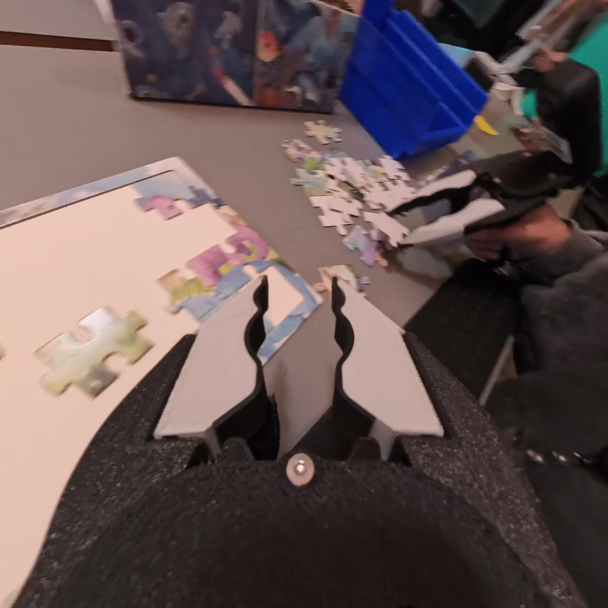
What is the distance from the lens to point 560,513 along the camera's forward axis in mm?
170

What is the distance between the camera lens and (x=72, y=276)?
185 millimetres

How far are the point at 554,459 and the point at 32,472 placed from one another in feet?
1.13

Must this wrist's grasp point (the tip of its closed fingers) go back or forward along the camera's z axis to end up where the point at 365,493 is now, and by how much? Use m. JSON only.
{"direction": "back", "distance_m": 0.105}

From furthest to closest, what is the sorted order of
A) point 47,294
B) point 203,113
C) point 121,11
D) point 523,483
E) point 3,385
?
point 203,113 → point 121,11 → point 47,294 → point 3,385 → point 523,483

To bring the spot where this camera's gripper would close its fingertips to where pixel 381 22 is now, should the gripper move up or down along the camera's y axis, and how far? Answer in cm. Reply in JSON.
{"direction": "up", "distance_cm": 54.5}

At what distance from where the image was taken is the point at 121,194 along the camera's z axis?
0.740 feet

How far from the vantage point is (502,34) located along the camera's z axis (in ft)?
6.92

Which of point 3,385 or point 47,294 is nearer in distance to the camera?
point 3,385

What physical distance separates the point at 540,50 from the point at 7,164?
1.96m

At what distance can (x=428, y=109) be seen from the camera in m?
0.37

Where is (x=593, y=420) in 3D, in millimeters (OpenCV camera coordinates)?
(228, 92, 201)

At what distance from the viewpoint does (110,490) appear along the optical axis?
52 mm

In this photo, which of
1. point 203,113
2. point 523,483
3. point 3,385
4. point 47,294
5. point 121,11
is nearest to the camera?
point 523,483

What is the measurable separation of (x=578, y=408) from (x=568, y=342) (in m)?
0.16

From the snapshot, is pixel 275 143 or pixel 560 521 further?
pixel 275 143

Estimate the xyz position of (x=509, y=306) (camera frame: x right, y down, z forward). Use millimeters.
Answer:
(289, 4, 360)

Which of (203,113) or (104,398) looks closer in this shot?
(104,398)

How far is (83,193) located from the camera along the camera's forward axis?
213mm

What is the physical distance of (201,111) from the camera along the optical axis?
31.0 centimetres

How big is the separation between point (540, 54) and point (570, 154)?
1.64m

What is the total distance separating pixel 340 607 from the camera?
3.6 centimetres

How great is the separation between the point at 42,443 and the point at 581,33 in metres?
3.72

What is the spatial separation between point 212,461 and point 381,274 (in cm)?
28.5

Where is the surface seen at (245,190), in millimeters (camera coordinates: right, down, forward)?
(-65, -126, 284)

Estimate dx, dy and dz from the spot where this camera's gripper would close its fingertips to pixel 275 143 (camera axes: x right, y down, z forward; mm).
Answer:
(-37, -198, 187)

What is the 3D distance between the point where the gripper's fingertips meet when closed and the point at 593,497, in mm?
239
